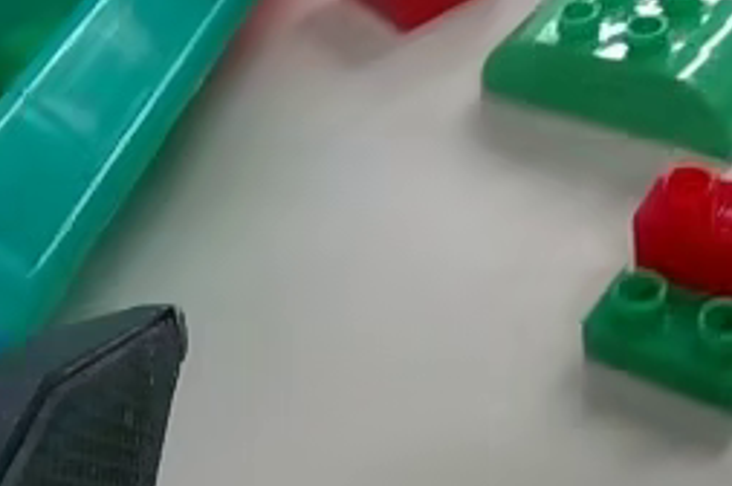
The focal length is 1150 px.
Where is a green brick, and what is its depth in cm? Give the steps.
Location: (704, 348)
Endpoints: (666, 387), (702, 292)
Size in the image = √((702 - 666)² + (387 - 292)²) = 102 px
Actual size ≈ 1.8 cm
Distance from the camera = focal length · actual size / size in the image = 1150 · 1.8 / 102 = 20.3 cm
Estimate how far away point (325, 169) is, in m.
0.263
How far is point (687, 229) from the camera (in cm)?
20.1
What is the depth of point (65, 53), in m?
0.225
